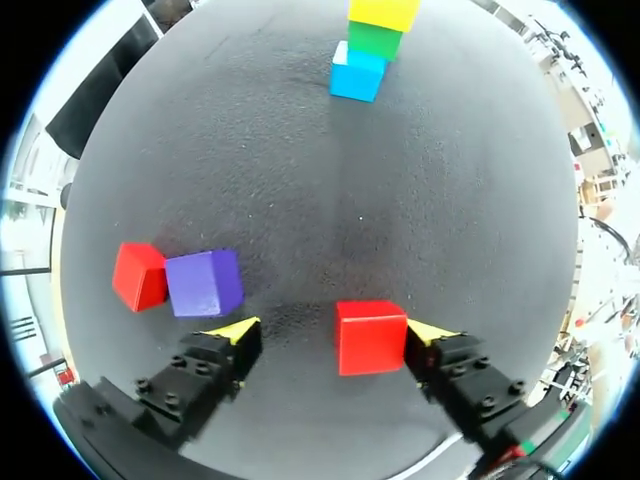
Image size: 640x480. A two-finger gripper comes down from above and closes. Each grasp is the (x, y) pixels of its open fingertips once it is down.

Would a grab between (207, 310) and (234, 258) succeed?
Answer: No

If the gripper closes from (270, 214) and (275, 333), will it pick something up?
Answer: No

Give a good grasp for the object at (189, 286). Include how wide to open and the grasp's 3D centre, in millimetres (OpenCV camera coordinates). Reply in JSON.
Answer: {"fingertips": [[214, 217], [217, 338]], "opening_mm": 70, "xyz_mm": [-65, 20, 103]}

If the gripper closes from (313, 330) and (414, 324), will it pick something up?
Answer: Yes

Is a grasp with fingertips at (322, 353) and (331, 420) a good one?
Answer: No

